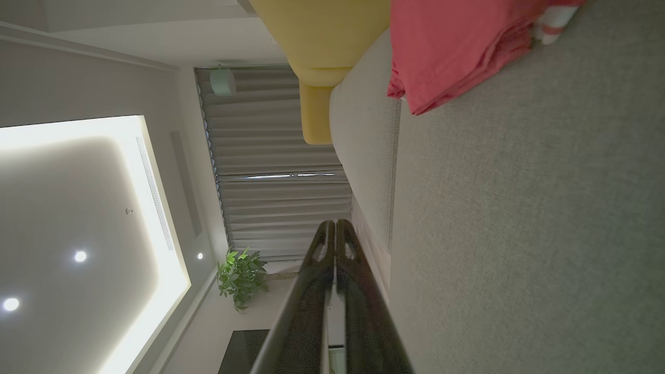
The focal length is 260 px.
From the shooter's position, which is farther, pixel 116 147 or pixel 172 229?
pixel 172 229

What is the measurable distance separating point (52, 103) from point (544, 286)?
109.27 inches

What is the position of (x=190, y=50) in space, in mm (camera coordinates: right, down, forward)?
(-1278, -1416, 2249)

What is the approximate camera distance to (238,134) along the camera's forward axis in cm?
352.4

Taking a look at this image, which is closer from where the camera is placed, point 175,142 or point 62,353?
point 62,353

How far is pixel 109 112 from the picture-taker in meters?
2.231

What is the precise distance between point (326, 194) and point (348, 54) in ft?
9.578

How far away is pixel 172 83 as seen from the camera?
10.328 feet

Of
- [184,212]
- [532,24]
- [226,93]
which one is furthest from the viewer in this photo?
[184,212]

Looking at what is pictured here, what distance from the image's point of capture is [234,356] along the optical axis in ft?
8.448

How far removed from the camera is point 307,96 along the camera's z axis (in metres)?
2.540

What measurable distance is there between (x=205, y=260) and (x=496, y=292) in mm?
4377

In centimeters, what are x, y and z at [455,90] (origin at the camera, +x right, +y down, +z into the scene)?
(8.7, -8.3, 18.0)

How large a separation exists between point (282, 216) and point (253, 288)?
115.7 centimetres

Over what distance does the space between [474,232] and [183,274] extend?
3.895m

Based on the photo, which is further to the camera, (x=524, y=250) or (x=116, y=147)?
(x=116, y=147)

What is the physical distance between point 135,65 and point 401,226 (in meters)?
3.367

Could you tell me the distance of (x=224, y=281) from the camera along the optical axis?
333.8cm

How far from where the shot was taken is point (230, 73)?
2864mm

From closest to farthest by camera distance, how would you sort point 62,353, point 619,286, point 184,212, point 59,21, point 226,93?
point 619,286 → point 59,21 → point 62,353 → point 226,93 → point 184,212

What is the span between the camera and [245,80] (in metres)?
3.279

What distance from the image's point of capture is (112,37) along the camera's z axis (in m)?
1.675

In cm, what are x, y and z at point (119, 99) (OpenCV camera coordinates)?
(-201.5, -101.7, 234.1)
